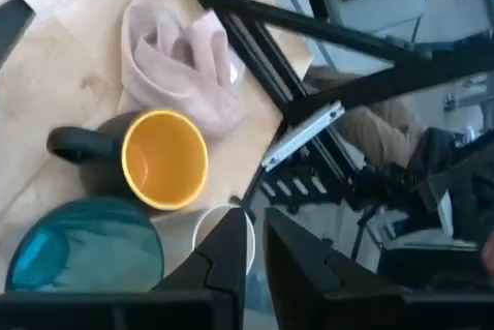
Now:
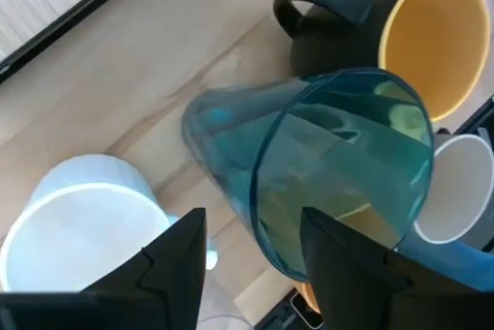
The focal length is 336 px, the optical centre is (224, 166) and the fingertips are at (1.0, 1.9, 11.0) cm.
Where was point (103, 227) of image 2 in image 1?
out of view
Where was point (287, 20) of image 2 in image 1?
[69, 155]
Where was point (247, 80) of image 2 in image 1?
[47, 207]
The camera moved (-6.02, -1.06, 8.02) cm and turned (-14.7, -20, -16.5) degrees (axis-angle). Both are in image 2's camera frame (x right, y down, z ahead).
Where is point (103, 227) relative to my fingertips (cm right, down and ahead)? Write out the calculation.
In image 1: out of view, so can't triangulate
Estimated depth ≈ 16.9 cm
Right of the camera = (x − centre x) × depth ÷ focal length = (103 − 224) × 16.9 ÷ 336 = -6.1 cm
Down from the camera = (y − centre y) × depth ÷ focal length = (227 − 166) × 16.9 ÷ 336 = 3.1 cm
From the fingertips = (right, down, depth) − fingertips = (-6.1, 3.1, 16.9) − (1.0, 1.9, 11.0) = (-7.1, 1.2, 5.9) cm
Between the fingers? no
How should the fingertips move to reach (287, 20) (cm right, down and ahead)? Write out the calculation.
In image 1: (69, 155)
Lens distortion: small
Corrected for the turn = (69, 155) rotated by (14.7, 20, 16.5) degrees = (212, 45)
Parallax in x = 212 − 287 = -75 px
Pixels from centre = 212 − 224 = -12 px
Depth = (focal length × move right − pixels from centre × move ahead) ÷ parallax = (336 × (-6.02) − (-12) × 8.02) ÷ (-75) = (-2022.72 − (-96.24)) ÷ (-75) = -1926.48 ÷ (-75) = 25.7 cm
Right of the camera = (x − centre x) × depth ÷ focal length = (287 − 224) × 25.7 ÷ 336 = 4.8 cm
Down from the camera = (y − centre y) × depth ÷ focal length = (20 − 166) × 25.7 ÷ 336 = -11.2 cm
From the fingertips = (right, down, depth) − fingertips = (4.8, -11.2, 25.7) − (1.0, 1.9, 11.0) = (3.8, -13.1, 14.7) cm
Between the fingers? no
